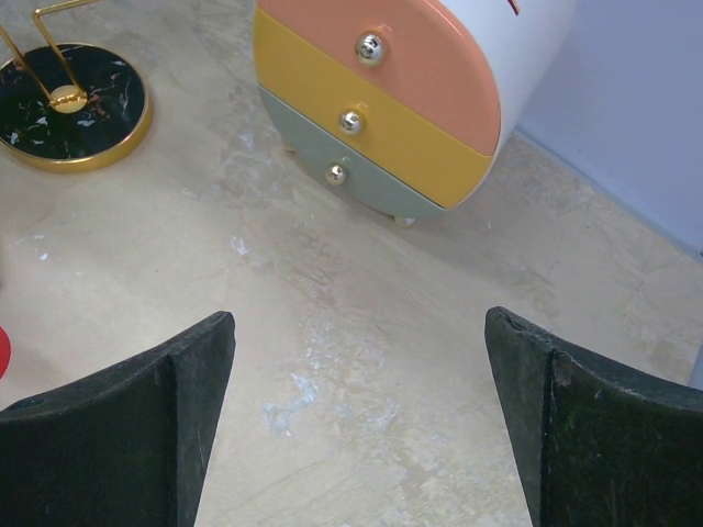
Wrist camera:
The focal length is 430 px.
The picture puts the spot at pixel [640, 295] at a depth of 51.4 cm.
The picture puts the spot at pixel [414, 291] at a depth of 46.4 cm.
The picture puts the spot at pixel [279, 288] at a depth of 43.9 cm.
